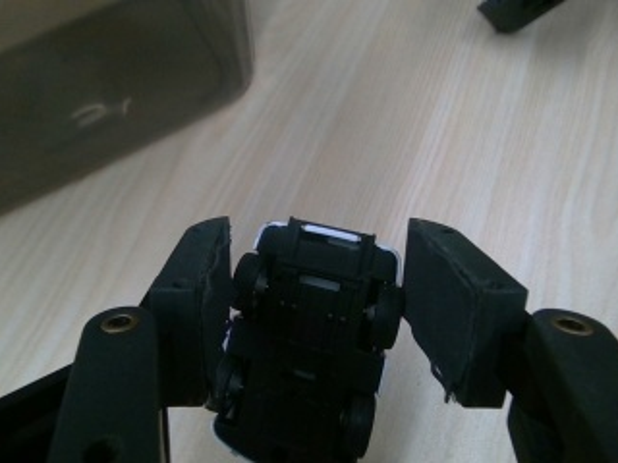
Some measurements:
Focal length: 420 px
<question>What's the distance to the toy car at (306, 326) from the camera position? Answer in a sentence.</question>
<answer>The distance from the camera to the toy car at (306, 326) is 0.097 m.</answer>
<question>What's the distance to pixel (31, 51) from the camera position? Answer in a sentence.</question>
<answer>The distance from the camera to pixel (31, 51) is 0.252 m.</answer>
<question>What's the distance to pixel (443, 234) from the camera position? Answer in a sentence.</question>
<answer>The distance from the camera to pixel (443, 234) is 0.096 m.</answer>
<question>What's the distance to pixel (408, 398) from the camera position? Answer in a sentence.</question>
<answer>The distance from the camera to pixel (408, 398) is 0.159 m.</answer>
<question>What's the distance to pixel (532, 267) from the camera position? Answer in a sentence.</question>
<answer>The distance from the camera to pixel (532, 267) is 0.177 m.</answer>
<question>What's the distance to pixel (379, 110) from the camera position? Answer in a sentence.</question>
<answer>The distance from the camera to pixel (379, 110) is 0.215 m.</answer>
